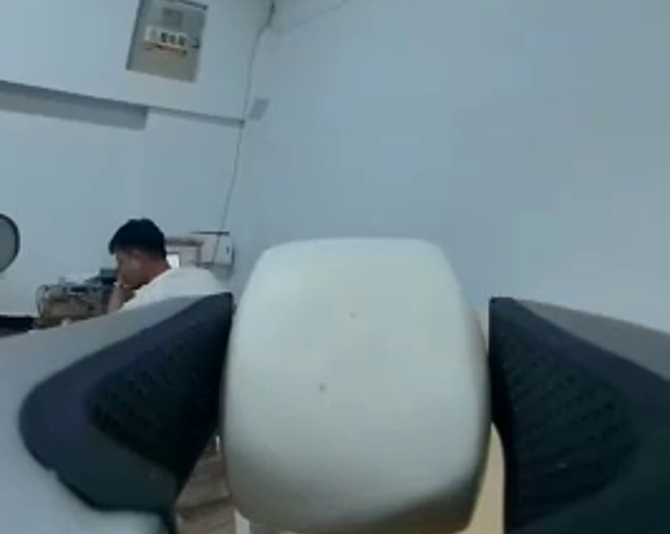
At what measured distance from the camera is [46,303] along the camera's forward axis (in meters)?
1.776

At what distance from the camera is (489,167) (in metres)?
1.138

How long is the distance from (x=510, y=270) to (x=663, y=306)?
0.452 m

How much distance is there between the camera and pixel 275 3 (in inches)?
79.47

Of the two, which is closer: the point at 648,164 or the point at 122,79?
the point at 648,164

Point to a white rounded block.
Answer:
(346, 389)

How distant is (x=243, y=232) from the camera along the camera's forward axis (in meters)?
2.512

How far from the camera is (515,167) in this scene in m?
1.071

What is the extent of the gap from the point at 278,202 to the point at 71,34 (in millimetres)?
1461

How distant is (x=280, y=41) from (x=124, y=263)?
1522mm

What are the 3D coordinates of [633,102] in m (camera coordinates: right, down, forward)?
(0.790, -0.372, 0.763)

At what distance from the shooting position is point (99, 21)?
157.8cm

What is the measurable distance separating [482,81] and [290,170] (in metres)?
1.190

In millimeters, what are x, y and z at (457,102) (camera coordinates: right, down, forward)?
(427, -552, 1186)

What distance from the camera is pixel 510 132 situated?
3.478 feet

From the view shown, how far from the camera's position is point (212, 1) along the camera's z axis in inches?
73.50

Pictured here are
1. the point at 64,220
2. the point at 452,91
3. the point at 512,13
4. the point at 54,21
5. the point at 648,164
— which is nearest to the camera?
the point at 648,164

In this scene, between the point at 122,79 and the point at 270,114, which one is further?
the point at 270,114
